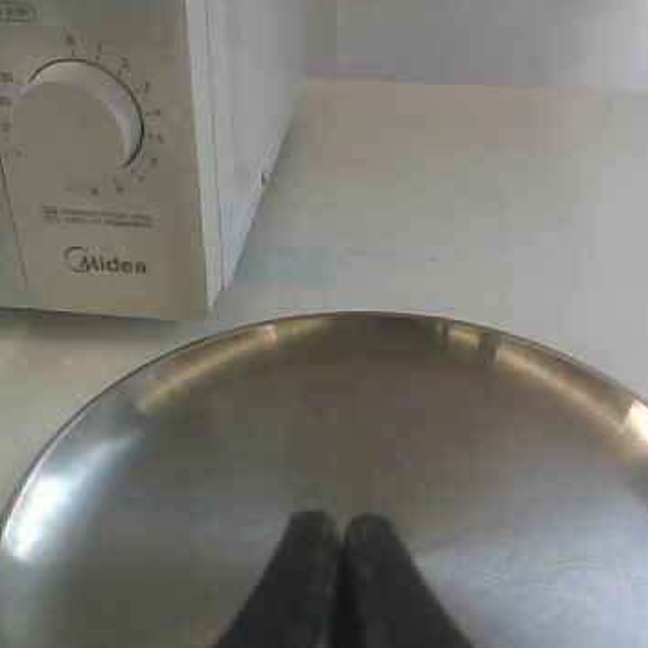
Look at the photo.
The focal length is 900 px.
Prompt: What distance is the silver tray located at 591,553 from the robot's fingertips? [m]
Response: 0.214 m.

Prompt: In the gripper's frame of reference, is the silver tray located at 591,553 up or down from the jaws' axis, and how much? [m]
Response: 0.103 m down.

